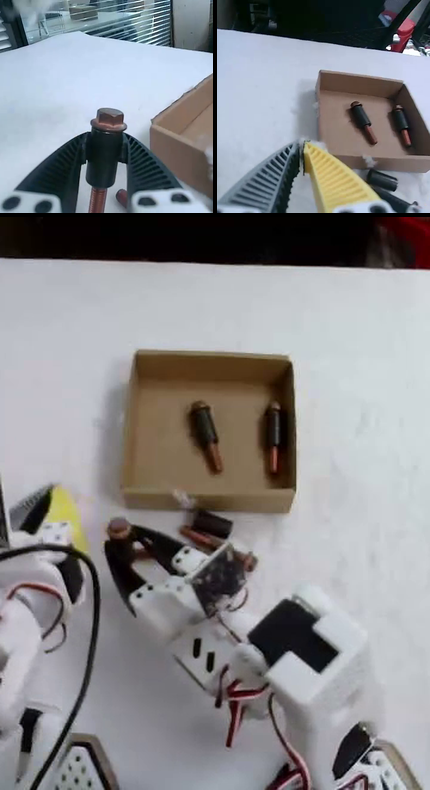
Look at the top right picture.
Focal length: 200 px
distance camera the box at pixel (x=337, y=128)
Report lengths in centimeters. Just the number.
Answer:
31.0
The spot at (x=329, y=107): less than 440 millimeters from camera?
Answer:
Yes
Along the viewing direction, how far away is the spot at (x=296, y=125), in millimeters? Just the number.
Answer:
299
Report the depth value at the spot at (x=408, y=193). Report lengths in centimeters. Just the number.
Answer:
26.3
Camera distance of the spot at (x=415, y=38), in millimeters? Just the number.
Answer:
1778
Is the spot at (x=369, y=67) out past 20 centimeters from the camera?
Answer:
Yes
